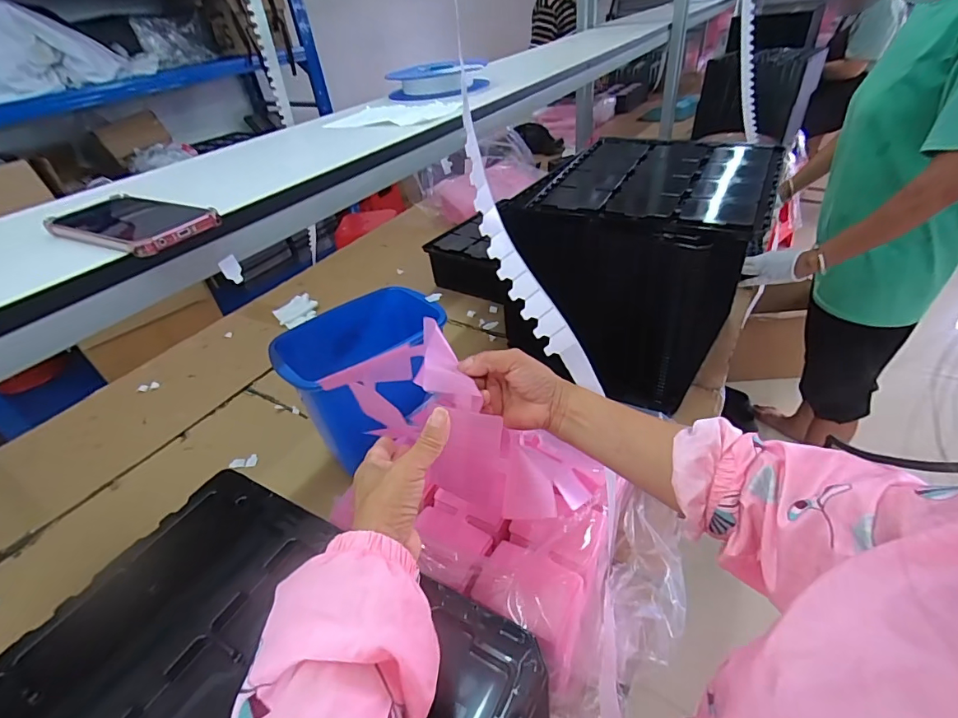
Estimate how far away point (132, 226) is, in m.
0.431
